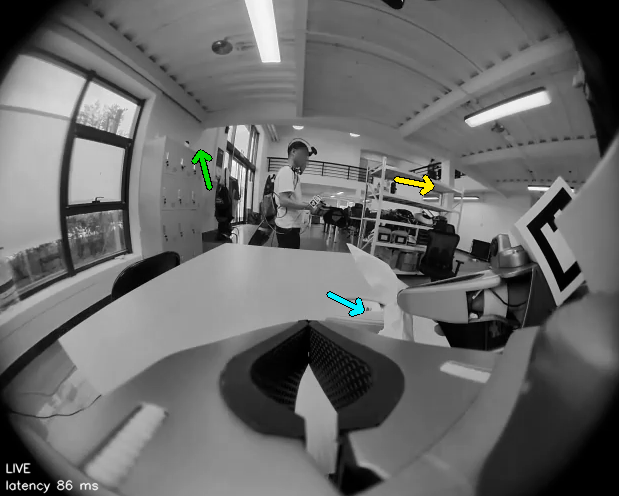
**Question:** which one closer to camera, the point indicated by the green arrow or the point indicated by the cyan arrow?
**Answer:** point indicated by the cyan arrow

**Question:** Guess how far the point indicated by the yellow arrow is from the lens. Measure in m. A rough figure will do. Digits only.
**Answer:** 2.3

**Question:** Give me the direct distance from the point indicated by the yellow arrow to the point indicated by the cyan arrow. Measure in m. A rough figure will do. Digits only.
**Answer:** 3.2

